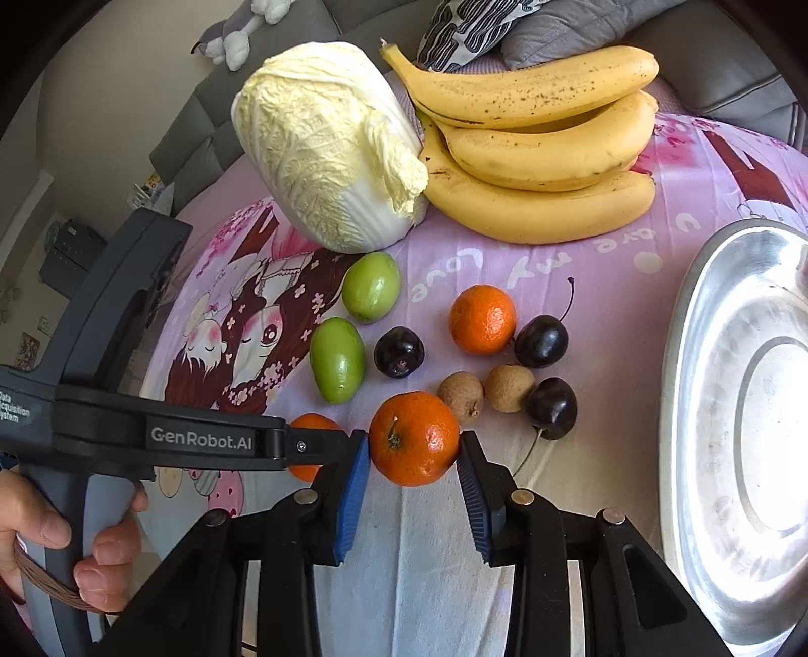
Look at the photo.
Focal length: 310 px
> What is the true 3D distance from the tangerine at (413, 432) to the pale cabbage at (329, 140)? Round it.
About 0.15 metres.
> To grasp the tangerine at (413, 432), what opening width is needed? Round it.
It's about 0.03 metres across.
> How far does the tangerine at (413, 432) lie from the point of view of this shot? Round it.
0.11 metres.
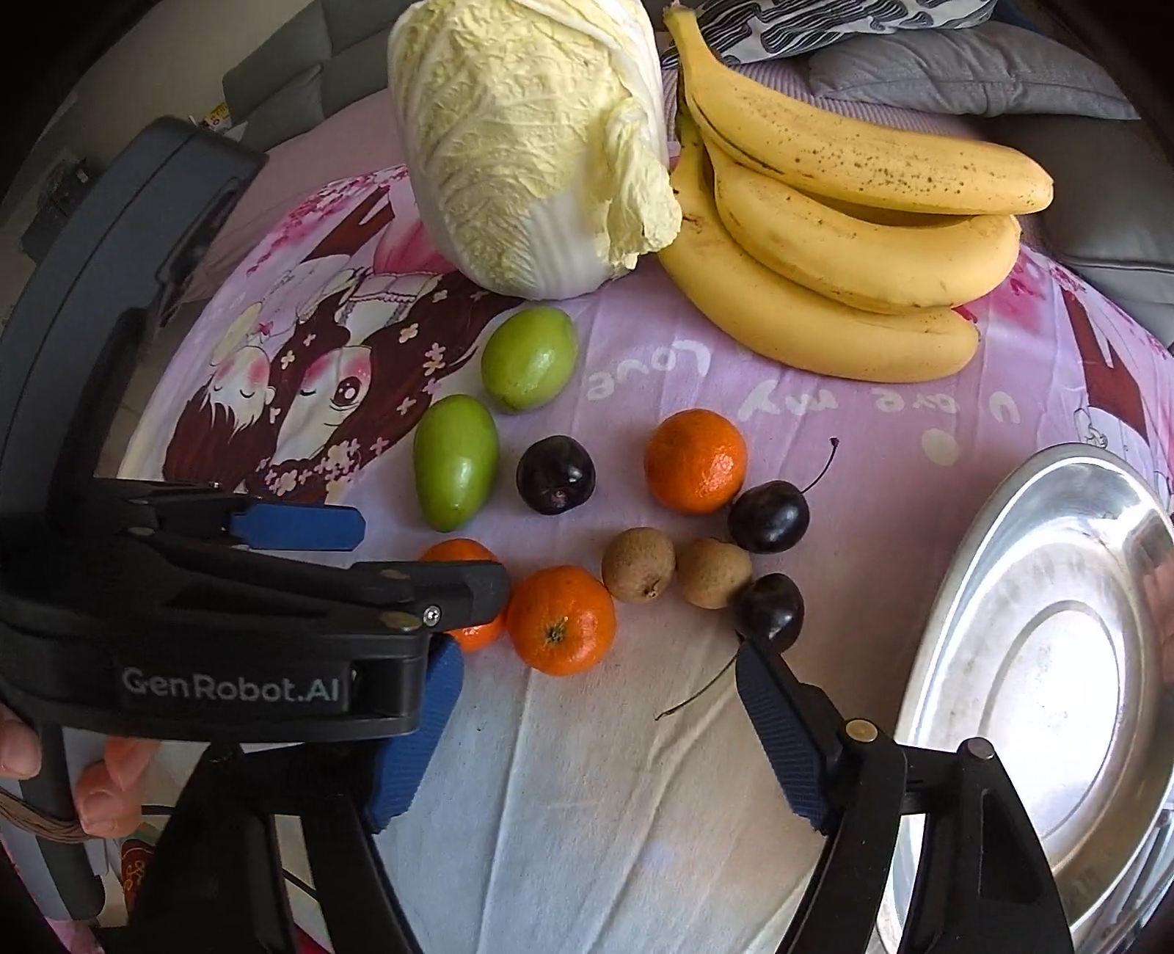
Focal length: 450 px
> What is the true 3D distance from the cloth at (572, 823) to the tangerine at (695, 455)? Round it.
About 0.13 metres.
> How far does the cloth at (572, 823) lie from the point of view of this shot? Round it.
0.13 metres.
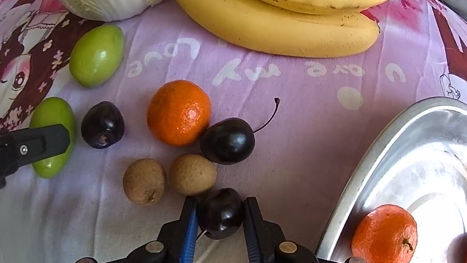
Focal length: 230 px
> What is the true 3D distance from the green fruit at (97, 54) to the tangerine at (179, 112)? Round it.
About 0.08 metres.
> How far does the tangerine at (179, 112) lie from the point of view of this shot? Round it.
0.11 metres.
